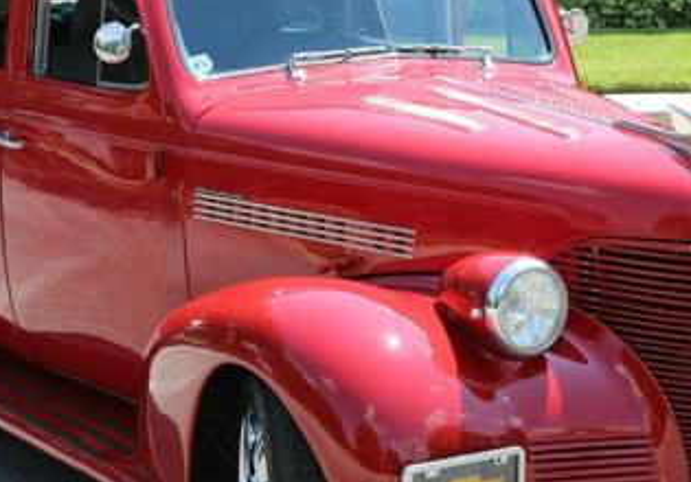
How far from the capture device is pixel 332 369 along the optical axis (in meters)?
4.90

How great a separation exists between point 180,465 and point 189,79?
1.19 metres

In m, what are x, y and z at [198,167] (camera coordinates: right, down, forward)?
(-0.41, -0.21, 5.94)

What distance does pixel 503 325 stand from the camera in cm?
492

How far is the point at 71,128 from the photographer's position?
6.50 metres

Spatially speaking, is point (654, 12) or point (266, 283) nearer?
point (266, 283)

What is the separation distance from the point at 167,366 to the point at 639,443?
129 centimetres

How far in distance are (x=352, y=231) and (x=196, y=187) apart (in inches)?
25.0

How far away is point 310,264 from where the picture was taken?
18.3ft

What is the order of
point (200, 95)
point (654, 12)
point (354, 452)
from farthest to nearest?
point (654, 12)
point (200, 95)
point (354, 452)

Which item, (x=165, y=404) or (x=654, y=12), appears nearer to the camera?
(x=165, y=404)

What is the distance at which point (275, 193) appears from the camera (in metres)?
5.70

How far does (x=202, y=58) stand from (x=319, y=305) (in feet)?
4.28

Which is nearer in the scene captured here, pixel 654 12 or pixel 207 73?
pixel 207 73

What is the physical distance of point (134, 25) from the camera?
20.7 feet

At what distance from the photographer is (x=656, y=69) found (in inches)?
831

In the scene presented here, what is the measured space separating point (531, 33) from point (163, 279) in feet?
5.17

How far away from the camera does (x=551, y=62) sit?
681 cm

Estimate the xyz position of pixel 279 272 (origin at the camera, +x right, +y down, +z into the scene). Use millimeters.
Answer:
(-177, 86, 5682)

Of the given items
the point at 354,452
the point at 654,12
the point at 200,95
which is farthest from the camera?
the point at 654,12

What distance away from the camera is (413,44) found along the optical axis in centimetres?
638

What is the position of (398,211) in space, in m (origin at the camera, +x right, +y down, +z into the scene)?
(0.14, -0.08, 5.40)

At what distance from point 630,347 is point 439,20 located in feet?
5.65
